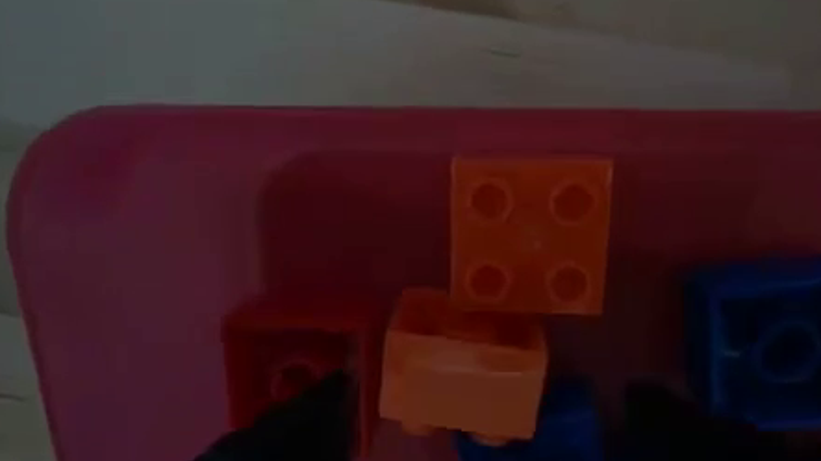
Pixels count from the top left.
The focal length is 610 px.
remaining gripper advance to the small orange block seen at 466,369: 0.7 cm
